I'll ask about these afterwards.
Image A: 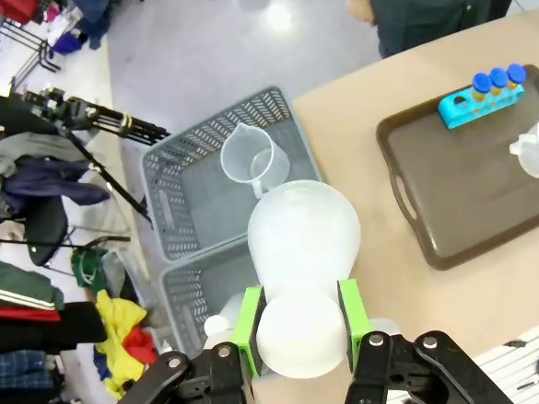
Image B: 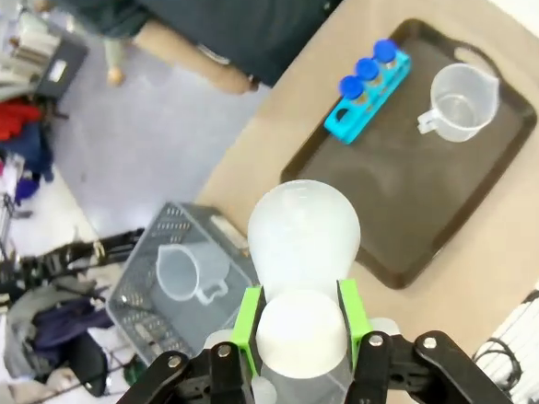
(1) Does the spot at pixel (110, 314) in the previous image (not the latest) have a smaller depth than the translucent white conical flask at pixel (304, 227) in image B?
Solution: Nope.
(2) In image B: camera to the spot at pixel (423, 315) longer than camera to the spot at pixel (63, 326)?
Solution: Nope.
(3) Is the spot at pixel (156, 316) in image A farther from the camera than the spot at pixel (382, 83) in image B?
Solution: Yep.
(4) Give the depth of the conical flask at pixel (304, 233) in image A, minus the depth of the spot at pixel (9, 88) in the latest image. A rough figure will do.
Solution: -1.7m.
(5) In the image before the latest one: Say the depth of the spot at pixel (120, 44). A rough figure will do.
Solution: About 2.2m.
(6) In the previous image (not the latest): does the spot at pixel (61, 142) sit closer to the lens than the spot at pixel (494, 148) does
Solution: Nope.
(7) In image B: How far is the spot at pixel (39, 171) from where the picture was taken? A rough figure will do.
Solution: About 2.3m.
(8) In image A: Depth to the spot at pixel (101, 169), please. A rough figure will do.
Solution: About 1.2m.
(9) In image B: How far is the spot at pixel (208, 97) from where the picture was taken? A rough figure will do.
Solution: About 1.7m.
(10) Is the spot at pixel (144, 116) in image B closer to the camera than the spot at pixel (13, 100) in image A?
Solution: Nope.
